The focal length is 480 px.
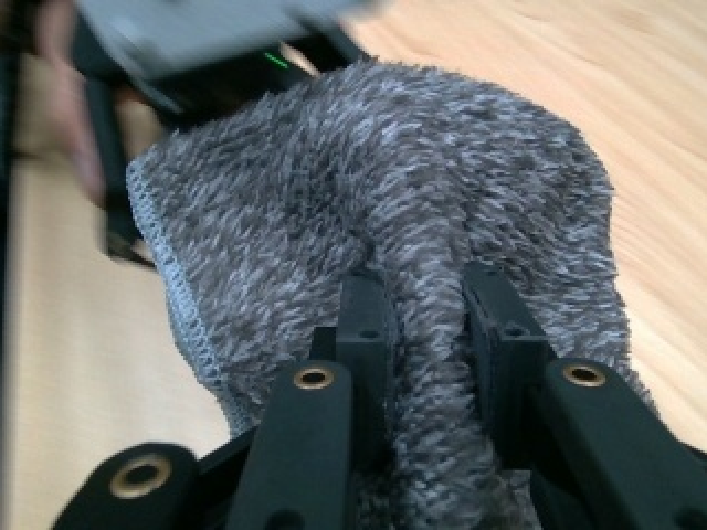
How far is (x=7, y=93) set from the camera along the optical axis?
291 mm

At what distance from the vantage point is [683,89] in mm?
292

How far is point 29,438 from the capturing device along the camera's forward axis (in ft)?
0.592

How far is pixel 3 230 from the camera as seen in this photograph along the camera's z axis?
0.415m

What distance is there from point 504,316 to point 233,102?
115 millimetres

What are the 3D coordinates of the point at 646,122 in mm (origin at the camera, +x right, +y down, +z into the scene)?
(174, -85, 274)

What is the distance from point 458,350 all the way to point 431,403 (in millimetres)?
10

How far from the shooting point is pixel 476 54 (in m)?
0.322

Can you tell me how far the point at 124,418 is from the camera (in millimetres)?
183

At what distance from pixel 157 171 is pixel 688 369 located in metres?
0.204

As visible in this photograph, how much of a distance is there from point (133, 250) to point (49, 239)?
0.118 metres

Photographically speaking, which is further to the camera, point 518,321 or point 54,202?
point 54,202

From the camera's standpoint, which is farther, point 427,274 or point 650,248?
point 650,248

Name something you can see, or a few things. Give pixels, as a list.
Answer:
- grey cloth (378, 188)

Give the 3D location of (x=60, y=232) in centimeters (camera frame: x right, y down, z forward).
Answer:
(-14.1, -1.5, 23.9)

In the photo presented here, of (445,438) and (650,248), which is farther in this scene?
(650,248)

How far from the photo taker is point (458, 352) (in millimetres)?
82

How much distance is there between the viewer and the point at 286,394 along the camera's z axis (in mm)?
64
